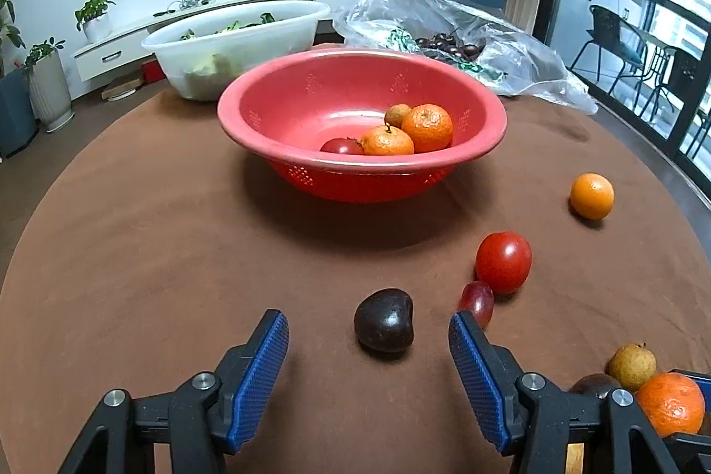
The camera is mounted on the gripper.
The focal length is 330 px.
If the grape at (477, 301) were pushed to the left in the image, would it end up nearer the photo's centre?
yes
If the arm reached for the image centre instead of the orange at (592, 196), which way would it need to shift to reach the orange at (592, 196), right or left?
right
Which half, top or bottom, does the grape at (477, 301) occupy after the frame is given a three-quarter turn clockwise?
top
